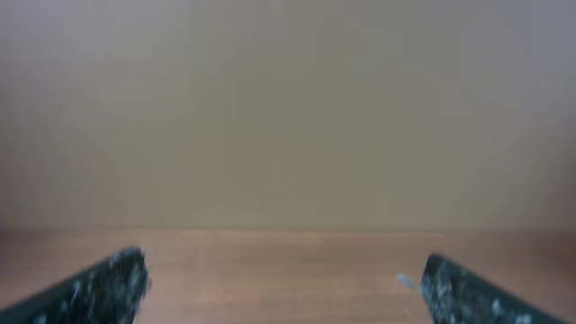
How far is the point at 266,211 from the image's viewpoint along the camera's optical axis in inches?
24.59

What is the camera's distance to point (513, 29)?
0.524 m

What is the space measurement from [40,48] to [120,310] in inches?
23.44

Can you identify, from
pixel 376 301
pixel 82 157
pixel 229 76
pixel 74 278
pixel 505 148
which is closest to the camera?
pixel 74 278

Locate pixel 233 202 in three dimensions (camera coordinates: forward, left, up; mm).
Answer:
(614, 115, -84)

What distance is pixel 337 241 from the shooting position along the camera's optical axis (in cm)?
63.6

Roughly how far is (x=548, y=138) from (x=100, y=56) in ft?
2.891

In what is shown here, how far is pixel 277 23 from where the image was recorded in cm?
49.7

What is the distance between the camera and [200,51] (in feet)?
1.656

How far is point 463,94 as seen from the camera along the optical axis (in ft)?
1.836

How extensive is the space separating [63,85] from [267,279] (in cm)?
50.0

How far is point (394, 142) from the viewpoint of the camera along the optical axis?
1.924ft

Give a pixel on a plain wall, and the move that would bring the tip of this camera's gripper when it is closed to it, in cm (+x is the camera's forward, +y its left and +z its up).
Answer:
(288, 107), offset (45.6, -0.1, 13.8)

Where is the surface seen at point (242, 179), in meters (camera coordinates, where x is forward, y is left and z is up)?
(0.597, 0.094, -0.034)

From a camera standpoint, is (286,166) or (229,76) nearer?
(229,76)

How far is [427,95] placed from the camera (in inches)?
21.93

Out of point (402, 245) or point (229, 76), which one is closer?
point (229, 76)

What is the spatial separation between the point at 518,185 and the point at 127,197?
84.0cm
